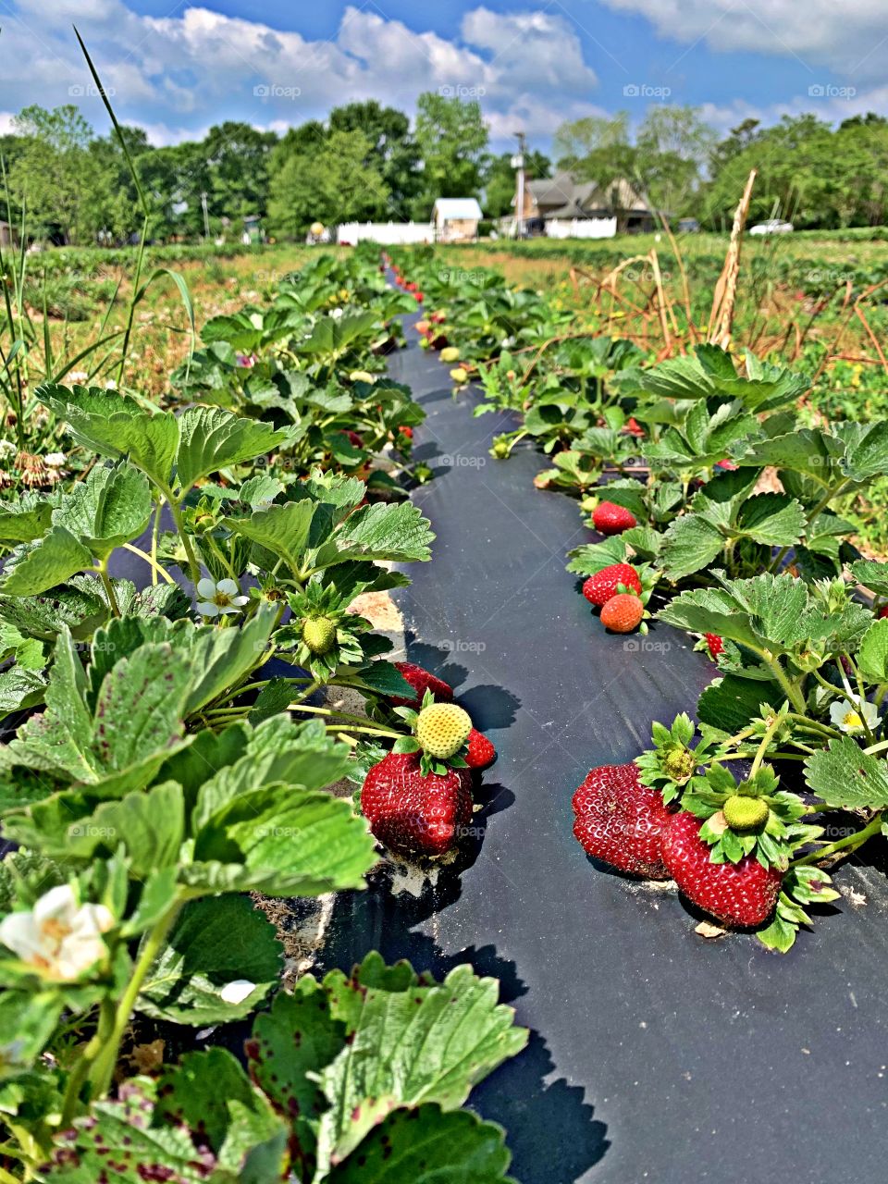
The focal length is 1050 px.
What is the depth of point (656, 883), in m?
0.388
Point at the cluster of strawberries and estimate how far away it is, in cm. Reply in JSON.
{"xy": [672, 845], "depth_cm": 36.2}
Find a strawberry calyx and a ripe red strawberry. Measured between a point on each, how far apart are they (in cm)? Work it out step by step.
Strawberry calyx: at (747, 817), depth ≈ 34.6 cm
Ripe red strawberry: at (719, 880), depth ≈ 34.9 cm
Difference across the image ≈ 2.3 cm
Depth difference = 34.9 − 34.6 = 0.3 cm
Distance = √(difference across the image² + depth difference²) = √(2.3² + 0.3²) = 2.3 cm
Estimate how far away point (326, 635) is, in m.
0.373
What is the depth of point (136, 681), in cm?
25.8
